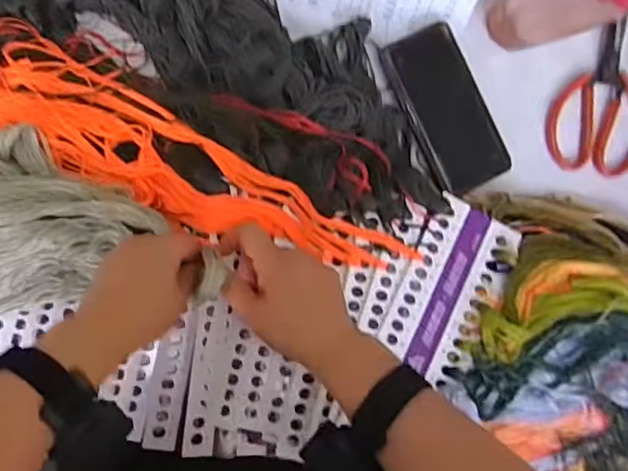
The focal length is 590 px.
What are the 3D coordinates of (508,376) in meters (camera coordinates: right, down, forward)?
(0.165, 0.121, 0.562)

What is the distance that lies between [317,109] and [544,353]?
30.0 centimetres

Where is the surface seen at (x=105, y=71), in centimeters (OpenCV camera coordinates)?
(-20.0, -15.7, 52.7)

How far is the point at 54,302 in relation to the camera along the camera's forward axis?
0.509 m

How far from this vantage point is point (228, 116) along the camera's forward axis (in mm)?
540

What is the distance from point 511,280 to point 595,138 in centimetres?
20.1

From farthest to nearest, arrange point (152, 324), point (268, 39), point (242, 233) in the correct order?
1. point (268, 39)
2. point (242, 233)
3. point (152, 324)

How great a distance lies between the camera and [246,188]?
538mm

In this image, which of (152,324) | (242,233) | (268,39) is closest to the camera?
(152,324)

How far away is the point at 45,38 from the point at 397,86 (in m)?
0.345

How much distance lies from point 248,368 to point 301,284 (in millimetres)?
110

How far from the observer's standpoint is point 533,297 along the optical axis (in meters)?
0.582

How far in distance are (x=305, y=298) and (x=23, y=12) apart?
0.357m

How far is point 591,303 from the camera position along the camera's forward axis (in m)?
0.588

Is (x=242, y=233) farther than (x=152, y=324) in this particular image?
Yes

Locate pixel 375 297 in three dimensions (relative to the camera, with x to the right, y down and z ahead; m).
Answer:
(0.052, 0.055, 0.556)

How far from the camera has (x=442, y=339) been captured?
0.569m

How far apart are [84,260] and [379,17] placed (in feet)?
1.242

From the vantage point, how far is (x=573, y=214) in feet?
2.145

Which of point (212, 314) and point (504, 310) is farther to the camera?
point (504, 310)

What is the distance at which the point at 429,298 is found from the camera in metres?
0.568

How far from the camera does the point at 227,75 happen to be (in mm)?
544

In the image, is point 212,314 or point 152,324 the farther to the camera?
point 212,314
